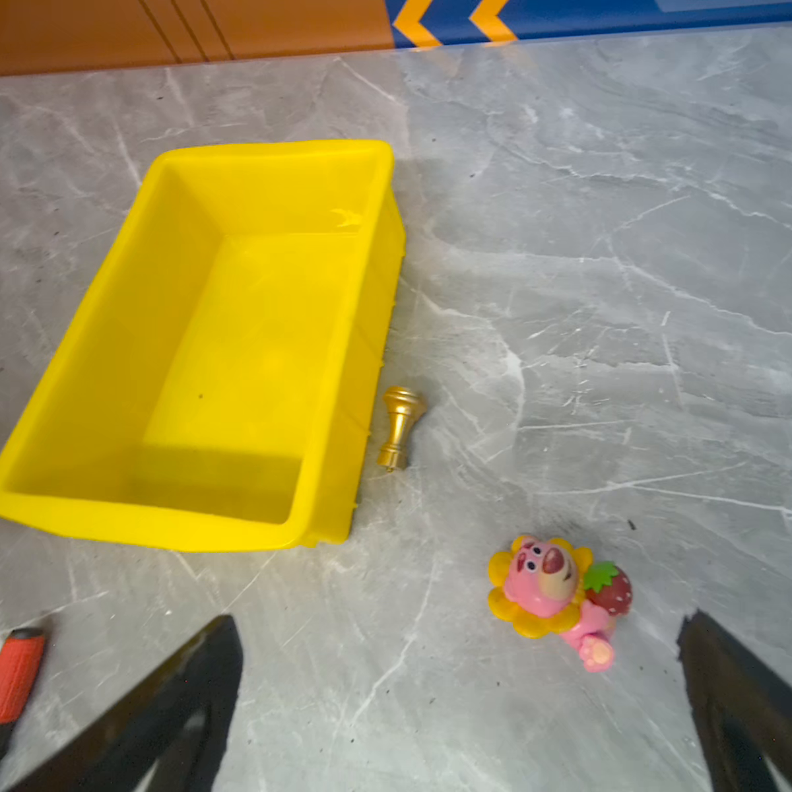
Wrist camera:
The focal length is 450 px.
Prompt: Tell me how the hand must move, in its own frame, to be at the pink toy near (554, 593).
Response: 0.046 m right, then 0.087 m down, then 0.081 m forward.

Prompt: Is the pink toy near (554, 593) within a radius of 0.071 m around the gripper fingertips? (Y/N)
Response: N.

